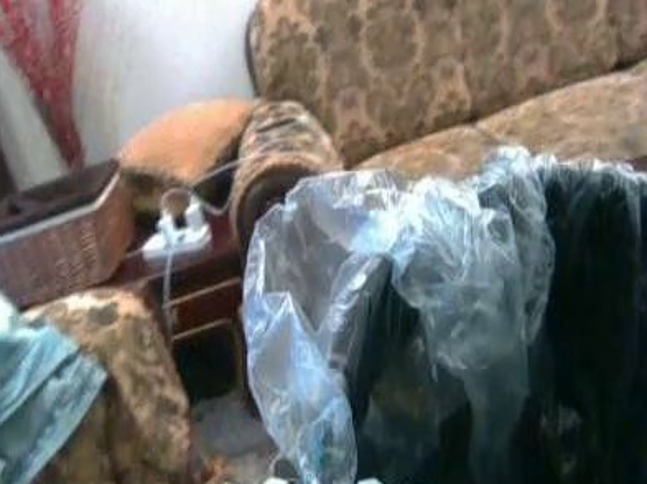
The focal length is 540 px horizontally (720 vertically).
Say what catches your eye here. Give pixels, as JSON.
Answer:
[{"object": "see-through bag", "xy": [330, 307]}]

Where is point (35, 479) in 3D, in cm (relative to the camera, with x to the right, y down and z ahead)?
(-48.7, 30.1, 84.9)

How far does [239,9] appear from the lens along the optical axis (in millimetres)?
2201

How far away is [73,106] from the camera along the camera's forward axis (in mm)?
2200

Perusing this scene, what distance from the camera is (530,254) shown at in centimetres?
21.7

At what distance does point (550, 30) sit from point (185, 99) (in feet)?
4.678

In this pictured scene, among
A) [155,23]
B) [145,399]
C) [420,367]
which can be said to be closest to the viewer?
[420,367]

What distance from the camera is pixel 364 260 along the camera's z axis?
19.6cm

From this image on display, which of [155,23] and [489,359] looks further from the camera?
[155,23]

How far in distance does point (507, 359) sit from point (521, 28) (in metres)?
2.024

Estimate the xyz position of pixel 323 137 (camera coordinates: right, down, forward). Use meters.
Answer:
(-0.005, -0.265, 1.853)

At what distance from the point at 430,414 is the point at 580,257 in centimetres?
9.3

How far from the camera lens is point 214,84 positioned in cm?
226.3

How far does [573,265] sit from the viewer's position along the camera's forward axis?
0.238 metres

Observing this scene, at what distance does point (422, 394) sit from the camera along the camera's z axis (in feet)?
0.637

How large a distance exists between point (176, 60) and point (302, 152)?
94.5 centimetres

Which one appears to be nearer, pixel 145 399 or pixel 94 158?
pixel 145 399

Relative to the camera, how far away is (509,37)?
79.77 inches
